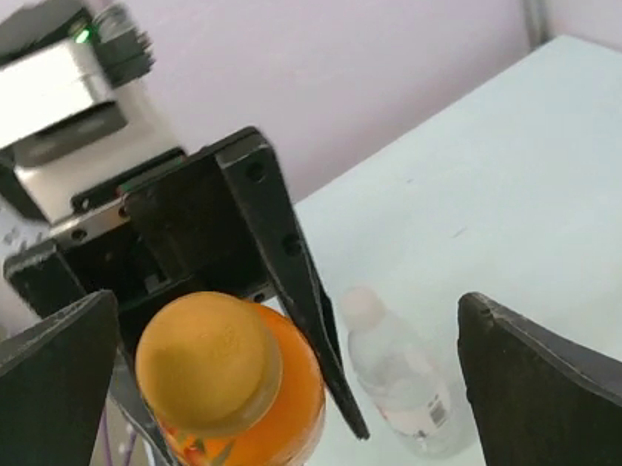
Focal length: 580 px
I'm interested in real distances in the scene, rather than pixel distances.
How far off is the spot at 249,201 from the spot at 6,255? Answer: approximately 15.9 in
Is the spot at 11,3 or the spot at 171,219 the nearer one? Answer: the spot at 171,219
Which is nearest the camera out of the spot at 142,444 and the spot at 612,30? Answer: the spot at 142,444
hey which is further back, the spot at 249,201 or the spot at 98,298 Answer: the spot at 249,201
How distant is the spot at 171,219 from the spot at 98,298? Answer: approximately 4.1 in
